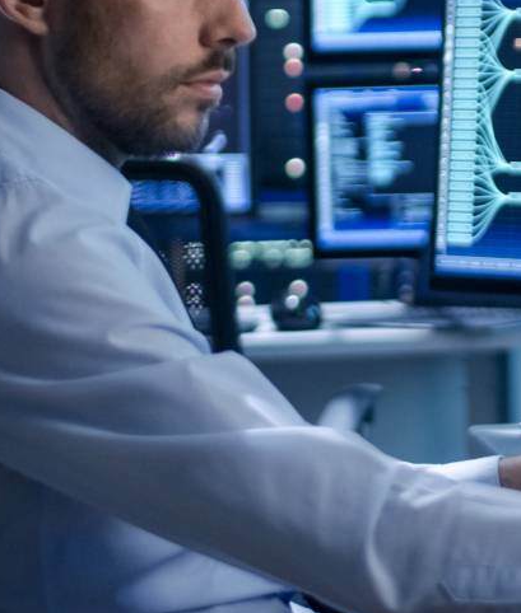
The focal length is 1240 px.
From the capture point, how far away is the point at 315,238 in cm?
205

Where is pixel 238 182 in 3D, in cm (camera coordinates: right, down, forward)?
(-4, -22, 219)

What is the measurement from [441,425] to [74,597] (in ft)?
5.14

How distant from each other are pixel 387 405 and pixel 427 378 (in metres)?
0.09

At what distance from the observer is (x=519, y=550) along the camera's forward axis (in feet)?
2.57

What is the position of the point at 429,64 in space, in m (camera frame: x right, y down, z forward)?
(0.29, -0.41, 2.07)

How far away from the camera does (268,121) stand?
2219 millimetres

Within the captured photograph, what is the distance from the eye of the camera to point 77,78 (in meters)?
0.96

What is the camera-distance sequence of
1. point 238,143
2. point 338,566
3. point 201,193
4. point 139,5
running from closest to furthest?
point 338,566 < point 139,5 < point 201,193 < point 238,143

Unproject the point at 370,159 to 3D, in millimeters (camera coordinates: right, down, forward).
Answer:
(180, -242, 2026)

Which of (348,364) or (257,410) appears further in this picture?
(348,364)

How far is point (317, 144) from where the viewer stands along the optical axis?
79.7 inches

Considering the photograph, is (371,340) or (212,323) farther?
(371,340)

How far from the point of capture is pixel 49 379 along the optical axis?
79 centimetres

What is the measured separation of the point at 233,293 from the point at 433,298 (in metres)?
0.67

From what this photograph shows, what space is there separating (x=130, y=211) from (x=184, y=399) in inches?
23.7

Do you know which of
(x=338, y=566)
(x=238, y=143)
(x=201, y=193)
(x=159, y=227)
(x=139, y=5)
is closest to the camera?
(x=338, y=566)

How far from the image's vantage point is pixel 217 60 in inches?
39.7

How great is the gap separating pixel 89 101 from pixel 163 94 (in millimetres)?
61

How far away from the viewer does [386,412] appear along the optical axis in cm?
234

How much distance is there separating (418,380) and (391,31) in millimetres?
664

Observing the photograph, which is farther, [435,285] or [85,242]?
[435,285]

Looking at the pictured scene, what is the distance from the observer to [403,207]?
2.04 meters
